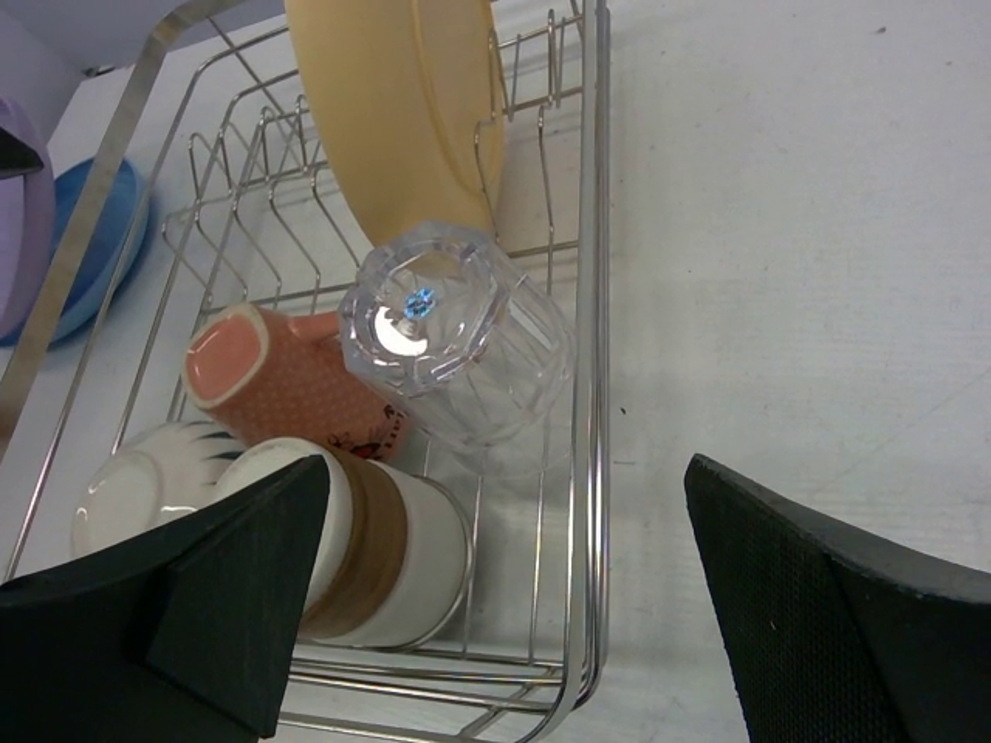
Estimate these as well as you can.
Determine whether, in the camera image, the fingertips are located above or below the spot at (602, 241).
Below
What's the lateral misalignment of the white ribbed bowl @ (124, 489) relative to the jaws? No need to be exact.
Left 18 centimetres
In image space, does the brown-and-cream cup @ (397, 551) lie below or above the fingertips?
Below
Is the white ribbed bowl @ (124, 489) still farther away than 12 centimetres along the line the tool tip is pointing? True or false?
False
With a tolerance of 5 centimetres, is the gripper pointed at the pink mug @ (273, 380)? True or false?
False
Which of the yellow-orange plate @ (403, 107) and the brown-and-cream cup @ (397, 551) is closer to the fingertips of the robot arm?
The brown-and-cream cup
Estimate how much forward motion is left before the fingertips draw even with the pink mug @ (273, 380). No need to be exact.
7 centimetres
